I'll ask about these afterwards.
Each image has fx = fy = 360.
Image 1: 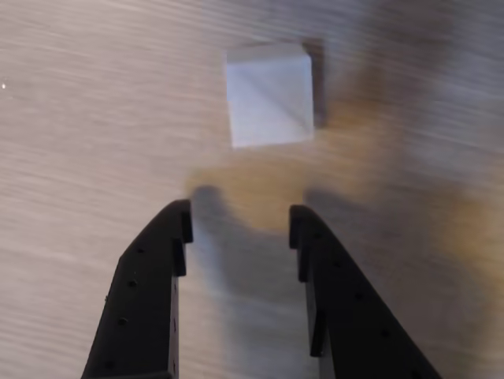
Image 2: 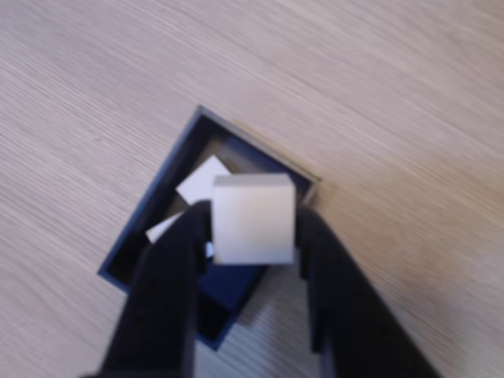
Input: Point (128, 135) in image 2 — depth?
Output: The camera is 0.171 metres from point (128, 135) in image 2.
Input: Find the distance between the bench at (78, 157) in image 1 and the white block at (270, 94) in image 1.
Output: The distance is about 0.080 metres.
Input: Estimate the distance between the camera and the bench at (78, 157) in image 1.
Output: Depth: 0.131 metres.
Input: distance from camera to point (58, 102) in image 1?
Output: Depth: 0.125 metres.
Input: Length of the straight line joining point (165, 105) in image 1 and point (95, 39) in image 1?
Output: My estimate is 0.039 metres.
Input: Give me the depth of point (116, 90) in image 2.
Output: About 0.172 metres from the camera.
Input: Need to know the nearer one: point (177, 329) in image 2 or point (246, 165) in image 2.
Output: Point (177, 329) in image 2 is closest.
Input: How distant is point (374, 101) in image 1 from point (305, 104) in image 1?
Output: Looks like 0.035 metres.
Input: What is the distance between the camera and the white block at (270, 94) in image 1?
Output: Approximately 0.106 metres.
